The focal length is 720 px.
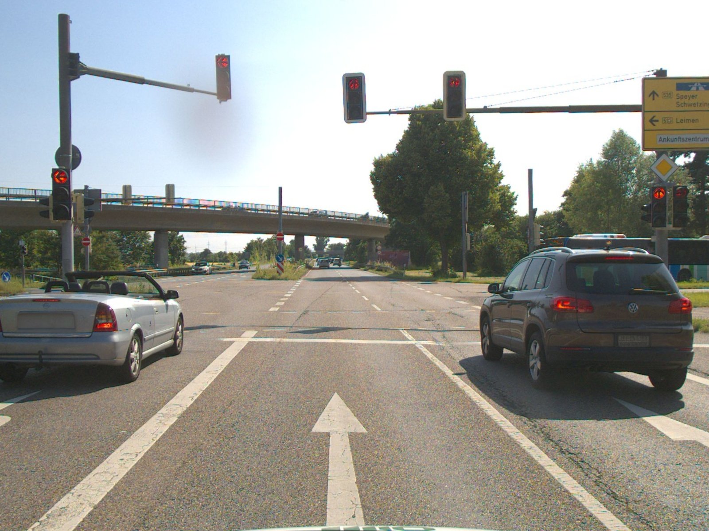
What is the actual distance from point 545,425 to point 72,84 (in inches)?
536

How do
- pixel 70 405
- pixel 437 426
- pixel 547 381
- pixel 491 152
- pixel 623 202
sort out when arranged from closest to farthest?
pixel 437 426 → pixel 70 405 → pixel 547 381 → pixel 623 202 → pixel 491 152

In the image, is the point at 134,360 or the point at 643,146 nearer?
the point at 134,360

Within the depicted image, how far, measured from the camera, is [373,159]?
2474 inches

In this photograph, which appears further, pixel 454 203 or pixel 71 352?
pixel 454 203

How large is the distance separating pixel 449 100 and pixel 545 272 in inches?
483

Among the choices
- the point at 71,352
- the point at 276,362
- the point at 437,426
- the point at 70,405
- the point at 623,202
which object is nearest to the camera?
the point at 437,426

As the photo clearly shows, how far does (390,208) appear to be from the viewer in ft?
203

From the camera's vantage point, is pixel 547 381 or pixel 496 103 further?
pixel 496 103

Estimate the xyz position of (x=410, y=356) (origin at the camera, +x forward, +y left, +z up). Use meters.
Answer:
(11.32, -0.89, -1.37)

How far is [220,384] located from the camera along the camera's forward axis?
28.3 ft

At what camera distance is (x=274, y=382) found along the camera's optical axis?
8737 millimetres

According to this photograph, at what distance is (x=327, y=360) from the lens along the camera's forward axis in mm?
10780

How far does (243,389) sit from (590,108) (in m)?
16.0

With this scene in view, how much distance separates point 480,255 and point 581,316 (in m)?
66.9

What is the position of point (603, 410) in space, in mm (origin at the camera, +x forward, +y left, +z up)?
(7499, -2591, -1438)

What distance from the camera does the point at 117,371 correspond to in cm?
869

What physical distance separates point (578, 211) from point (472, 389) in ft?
174

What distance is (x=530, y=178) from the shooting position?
133 ft

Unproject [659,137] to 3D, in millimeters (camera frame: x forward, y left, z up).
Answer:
(20703, -8741, 3501)

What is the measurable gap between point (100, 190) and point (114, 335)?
149 ft

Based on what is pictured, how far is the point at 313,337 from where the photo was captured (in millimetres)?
13813

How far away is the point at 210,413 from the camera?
7.00 metres
